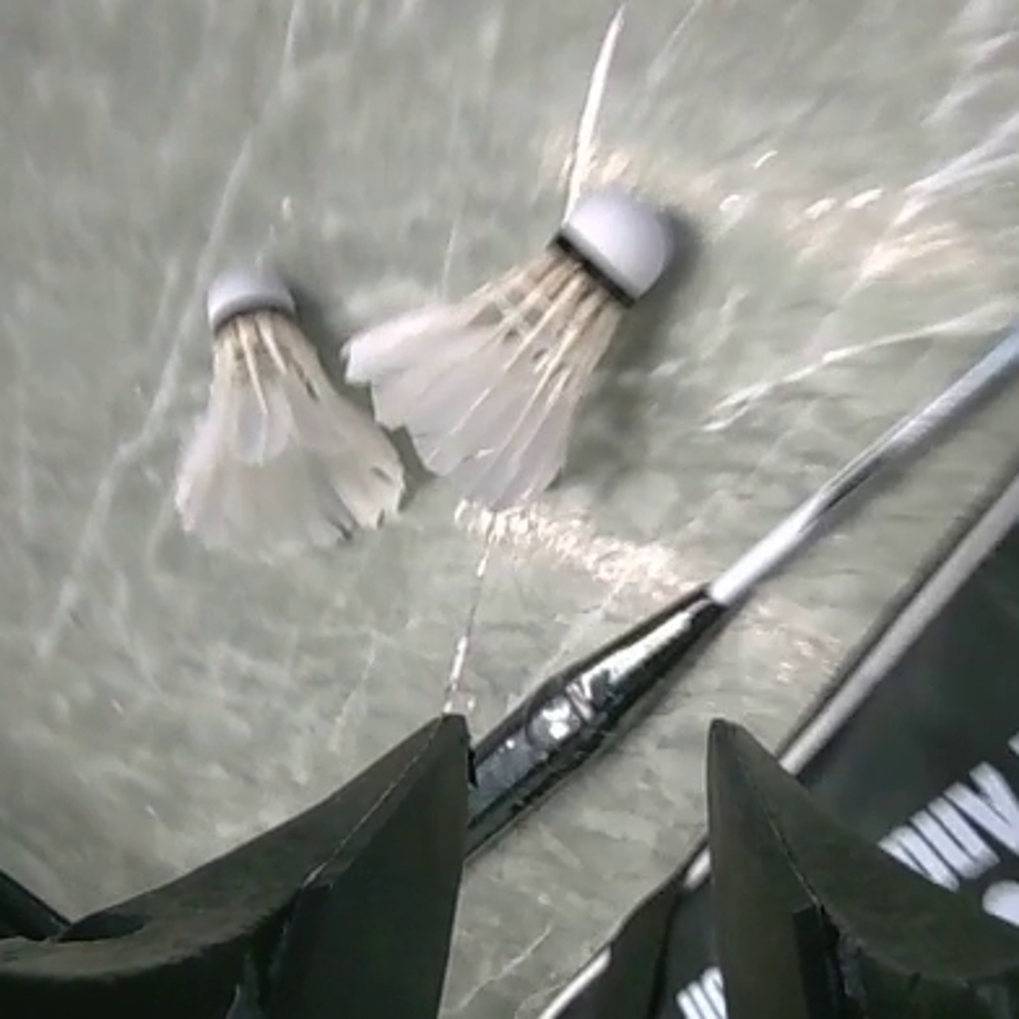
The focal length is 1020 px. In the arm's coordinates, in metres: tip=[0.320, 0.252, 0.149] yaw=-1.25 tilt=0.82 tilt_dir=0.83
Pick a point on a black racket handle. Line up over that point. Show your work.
Black racket handle: pixel (580, 708)
Going straight down, the gripper lands at: (845, 603)
Offset right in the picture: about -0.067 m
Offset up in the picture: about -0.030 m
Picture right, in the arm's axes = (cos(yaw), sin(yaw)) = (cos(-1.25), sin(-1.25)) = (0.315, -0.949)
Picture up, in the arm's axes = (-sin(yaw), cos(yaw)) = (0.949, 0.315)
Move = offset right * picture right + offset up * picture up = -0.067 * (0.315, -0.949) + (-0.030) * (0.949, 0.315) = (-0.050, 0.054) m
New position = tip + move = (0.320, 0.252) + (-0.050, 0.054) = (0.270, 0.306) m
Length of the move = sqrt((-0.050)^2 + 0.054^2) = 0.074 m
Lined up to begin with (within 0.02 m)? 0.074 >= 0.02, so no
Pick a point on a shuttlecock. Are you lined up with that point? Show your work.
Shuttlecock: pixel (269, 492)
Going straight down, the gripper lands at: (845, 603)
Offset right in the picture: about -0.177 m
Offset up in the picture: about 0.025 m
Picture right, in the arm's axes = (cos(yaw), sin(yaw)) = (cos(-1.25), sin(-1.25)) = (0.315, -0.949)
Picture up, in the arm's axes = (-sin(yaw), cos(yaw)) = (0.949, 0.315)
Move = offset right * picture right + offset up * picture up = -0.177 * (0.315, -0.949) + 0.025 * (0.949, 0.315) = (-0.032, 0.176) m
New position = tip + move = (0.320, 0.252) + (-0.032, 0.176) = (0.288, 0.428) m
Length of the move = sqrt((-0.032)^2 + 0.176^2) = 0.179 m
Lined up (within 0.02 m)? 0.179 >= 0.02, so no
